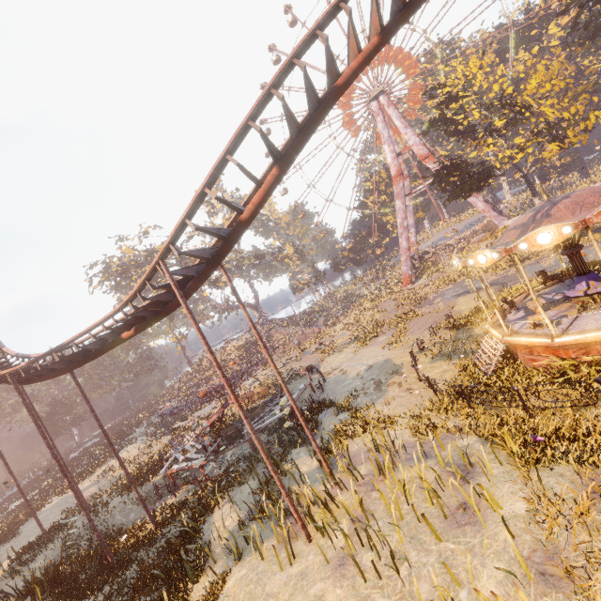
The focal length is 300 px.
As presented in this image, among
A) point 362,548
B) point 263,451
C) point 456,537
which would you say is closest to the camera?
point 456,537

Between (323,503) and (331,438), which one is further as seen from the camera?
(331,438)

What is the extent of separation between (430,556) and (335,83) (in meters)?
11.8

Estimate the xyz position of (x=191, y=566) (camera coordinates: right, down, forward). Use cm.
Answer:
(-377, 918, 1037)

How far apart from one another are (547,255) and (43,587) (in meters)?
38.7

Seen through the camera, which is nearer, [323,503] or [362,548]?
[362,548]

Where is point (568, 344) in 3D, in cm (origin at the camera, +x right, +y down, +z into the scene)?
(894, 146, 1002)

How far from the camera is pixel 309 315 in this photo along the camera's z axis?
6072 cm

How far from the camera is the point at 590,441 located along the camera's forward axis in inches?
289

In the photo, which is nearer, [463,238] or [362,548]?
[362,548]

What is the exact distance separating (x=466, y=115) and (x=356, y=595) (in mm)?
37584

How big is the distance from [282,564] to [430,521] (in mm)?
4395

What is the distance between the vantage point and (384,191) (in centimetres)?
5628

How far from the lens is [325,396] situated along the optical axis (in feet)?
65.9

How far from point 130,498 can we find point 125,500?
301 mm

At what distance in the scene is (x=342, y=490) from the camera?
10031 millimetres

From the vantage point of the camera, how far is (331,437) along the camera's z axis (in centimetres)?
1341

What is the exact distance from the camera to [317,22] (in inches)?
291

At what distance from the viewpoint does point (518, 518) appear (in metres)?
6.18

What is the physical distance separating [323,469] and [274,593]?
178 inches

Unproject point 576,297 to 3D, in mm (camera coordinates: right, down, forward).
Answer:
(11787, -141, 12852)

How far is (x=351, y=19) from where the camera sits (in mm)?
7582

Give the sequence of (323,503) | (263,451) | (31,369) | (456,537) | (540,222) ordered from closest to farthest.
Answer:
1. (456,537)
2. (263,451)
3. (323,503)
4. (540,222)
5. (31,369)
